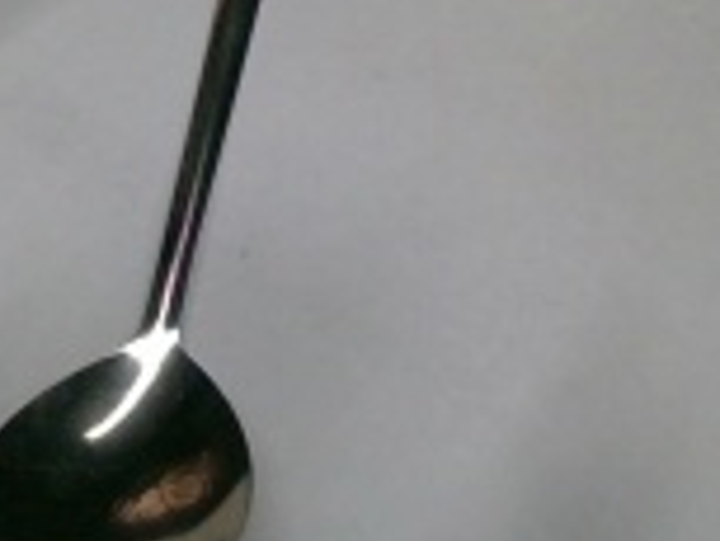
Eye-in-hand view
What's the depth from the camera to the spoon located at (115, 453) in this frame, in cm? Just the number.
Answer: 12.2
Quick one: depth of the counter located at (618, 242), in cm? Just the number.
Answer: 17.9
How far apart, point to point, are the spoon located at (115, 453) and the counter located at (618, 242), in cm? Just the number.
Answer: 9.7
